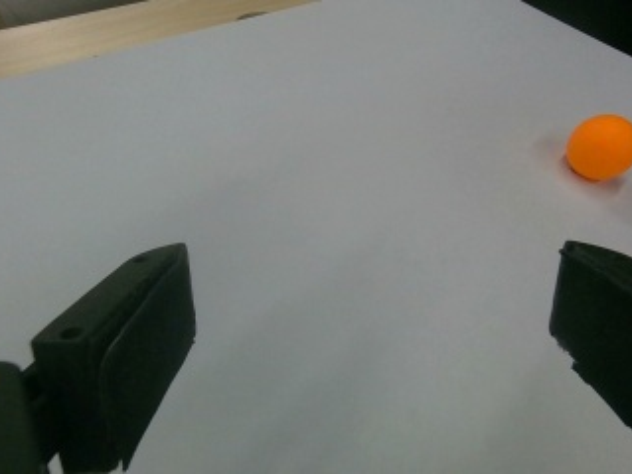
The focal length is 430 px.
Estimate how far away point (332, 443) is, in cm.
16.1
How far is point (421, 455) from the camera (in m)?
0.163
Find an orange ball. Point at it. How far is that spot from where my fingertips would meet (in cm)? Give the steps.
Where the fingertips would meet: at (366, 265), depth ≈ 11.4 cm
Orange ball: at (605, 143), depth ≈ 25.4 cm
Forward = object depth - fingertip depth = 25.4 - 11.4 = 14.0 cm
Right of the fingertips ≈ 15.5 cm
Down from the fingertips ≈ -6.4 cm
Distance = √(forward² + right² + down²) = √(14.0² + 15.5² + (-6.4)²) = 21.8 cm
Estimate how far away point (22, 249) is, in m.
0.193
